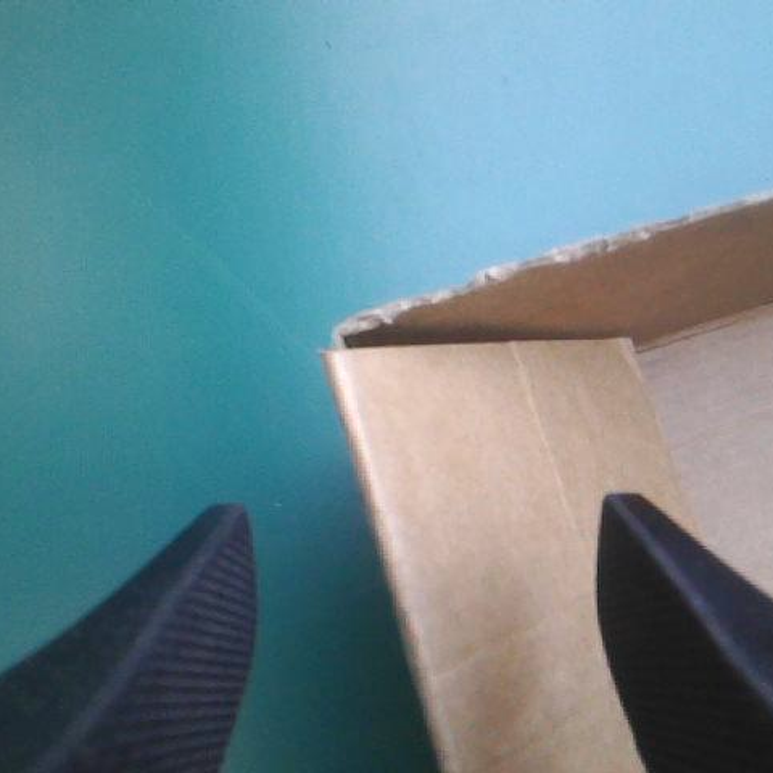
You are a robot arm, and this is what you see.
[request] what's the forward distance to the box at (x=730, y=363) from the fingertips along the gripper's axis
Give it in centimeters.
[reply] approximately 11.9 cm
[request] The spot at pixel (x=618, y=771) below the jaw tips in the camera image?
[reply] yes
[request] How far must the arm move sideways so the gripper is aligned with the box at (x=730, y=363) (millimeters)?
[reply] right: 93 mm
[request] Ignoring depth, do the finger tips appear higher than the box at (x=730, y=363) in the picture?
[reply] no
